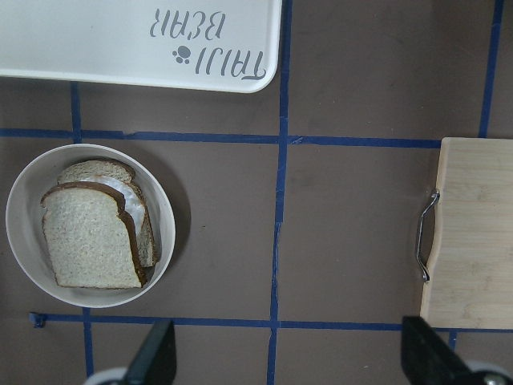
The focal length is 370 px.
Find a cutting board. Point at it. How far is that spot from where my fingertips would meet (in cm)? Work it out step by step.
Where the fingertips would meet: pixel (285, 326), depth ≈ 16.0 cm
Cutting board: pixel (467, 293), depth ≈ 46.2 cm
Ahead = object depth - fingertip depth = 46.2 - 16.0 = 30.2 cm
Right of the fingertips ≈ 24.9 cm
Down from the fingertips ≈ 6.7 cm
Distance = √(ahead² + right² + down²) = √(30.2² + 24.9² + 6.7²) = 39.7 cm
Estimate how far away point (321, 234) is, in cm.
46.3
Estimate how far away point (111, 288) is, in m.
0.445
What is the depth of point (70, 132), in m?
0.441
